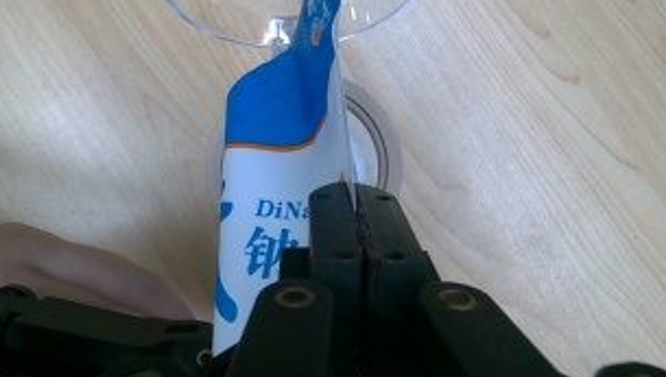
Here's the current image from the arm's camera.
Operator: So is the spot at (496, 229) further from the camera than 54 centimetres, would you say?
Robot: No.
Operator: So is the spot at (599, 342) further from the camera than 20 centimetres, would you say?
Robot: Yes.
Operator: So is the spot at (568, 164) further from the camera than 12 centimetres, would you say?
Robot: Yes.
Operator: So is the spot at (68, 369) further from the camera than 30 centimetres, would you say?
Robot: No.
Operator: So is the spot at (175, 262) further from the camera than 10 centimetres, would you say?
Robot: Yes.
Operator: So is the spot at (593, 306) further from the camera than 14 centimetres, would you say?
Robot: Yes.
